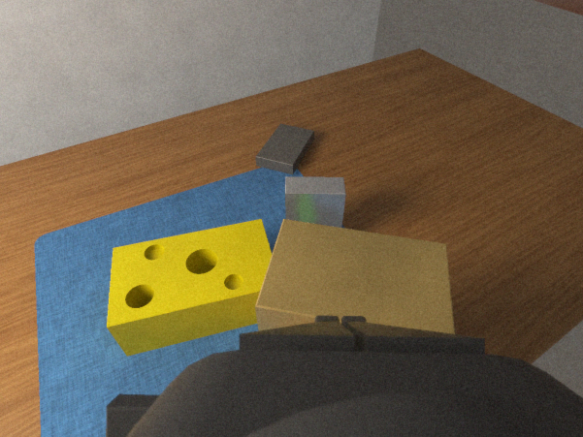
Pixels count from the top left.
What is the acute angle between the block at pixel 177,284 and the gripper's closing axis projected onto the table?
Roughly 18°.
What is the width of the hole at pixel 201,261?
Roughly 2.9 cm.
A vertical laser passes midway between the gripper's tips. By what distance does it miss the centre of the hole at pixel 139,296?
Roughly 18.7 cm.
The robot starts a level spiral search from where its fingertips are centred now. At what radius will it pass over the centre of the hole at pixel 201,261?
Roughly 18.1 cm.
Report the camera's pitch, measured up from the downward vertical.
Roughly 44°.
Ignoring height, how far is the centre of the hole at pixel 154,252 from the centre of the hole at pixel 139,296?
Roughly 4.8 cm.
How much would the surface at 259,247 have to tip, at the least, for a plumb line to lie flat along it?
Roughly 90°.
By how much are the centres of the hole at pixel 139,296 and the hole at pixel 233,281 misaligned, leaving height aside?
Roughly 8.0 cm.
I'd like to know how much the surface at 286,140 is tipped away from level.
Roughly 0°.
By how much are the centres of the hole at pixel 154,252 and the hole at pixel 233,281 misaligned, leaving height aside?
Roughly 8.6 cm.
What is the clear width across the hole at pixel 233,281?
Roughly 1.7 cm.
